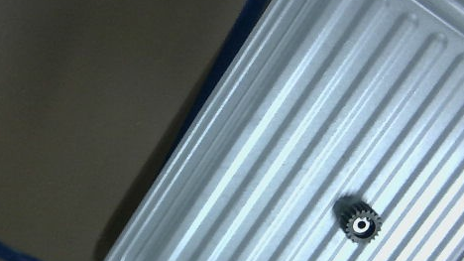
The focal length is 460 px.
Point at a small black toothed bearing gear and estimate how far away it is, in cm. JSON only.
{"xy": [359, 221], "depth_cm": 26.3}
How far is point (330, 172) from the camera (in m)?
0.265
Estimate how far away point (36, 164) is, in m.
0.263
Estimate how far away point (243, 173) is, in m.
0.264
